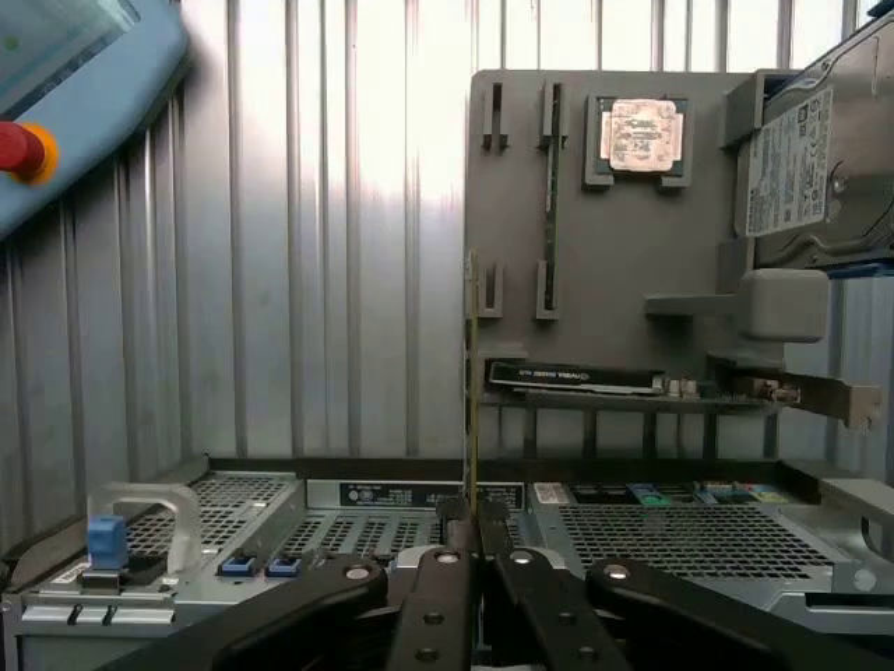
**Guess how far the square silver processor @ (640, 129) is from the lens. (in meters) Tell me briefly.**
The estimated depth of the square silver processor @ (640, 129) from the camera is 0.333 meters.

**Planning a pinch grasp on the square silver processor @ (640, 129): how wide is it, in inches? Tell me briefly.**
The width of the square silver processor @ (640, 129) is 1.9 inches.

